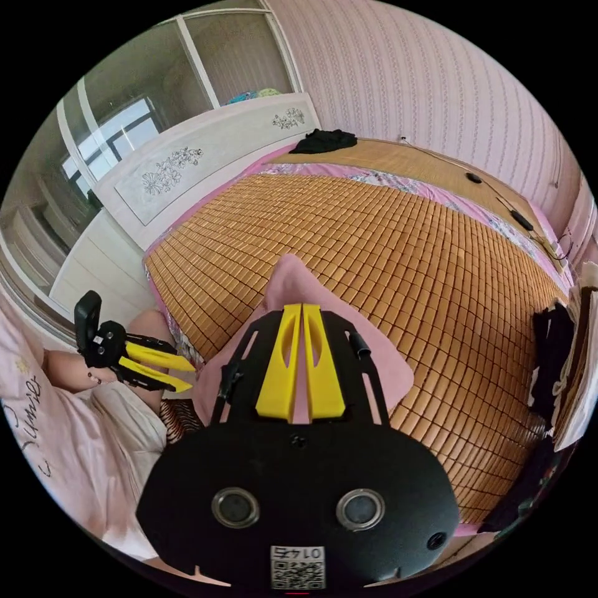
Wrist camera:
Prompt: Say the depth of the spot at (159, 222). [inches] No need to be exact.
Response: 35 inches or so.

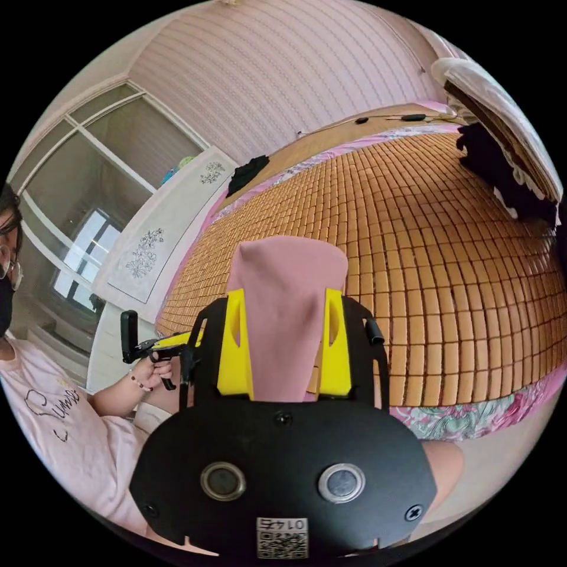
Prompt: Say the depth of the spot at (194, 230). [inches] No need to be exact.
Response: 55 inches or so.

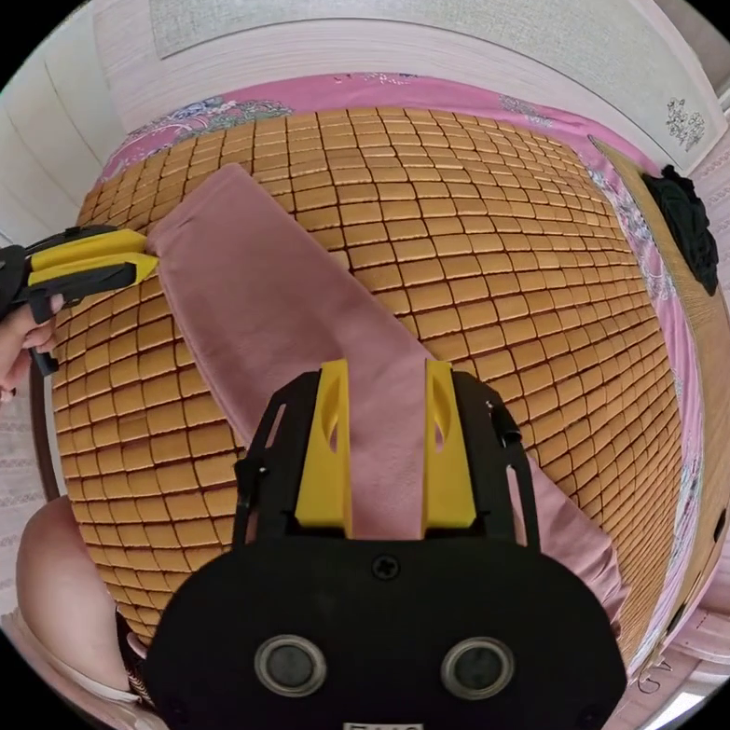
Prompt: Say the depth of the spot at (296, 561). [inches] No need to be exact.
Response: 2 inches or so.

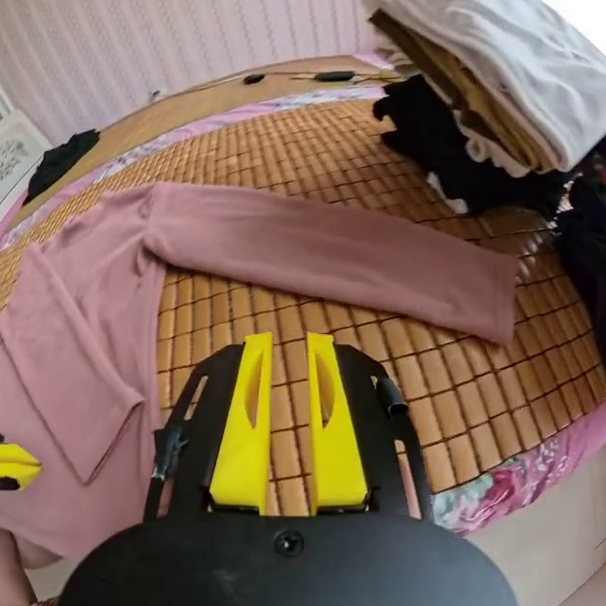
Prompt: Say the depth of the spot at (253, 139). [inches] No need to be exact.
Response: 25 inches or so.

